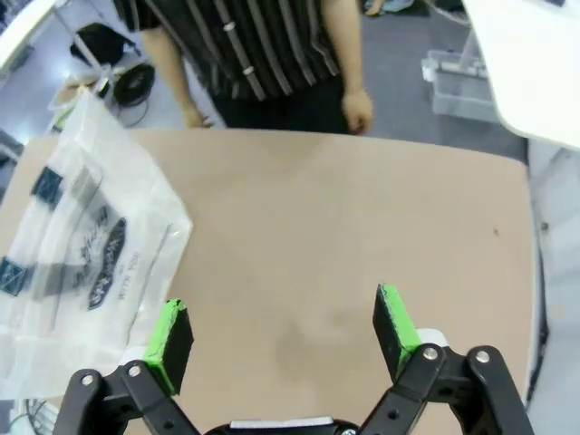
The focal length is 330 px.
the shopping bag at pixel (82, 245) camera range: 14.2 inches
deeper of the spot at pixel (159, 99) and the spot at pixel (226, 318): The spot at pixel (159, 99)
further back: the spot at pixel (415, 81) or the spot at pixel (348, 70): The spot at pixel (415, 81)
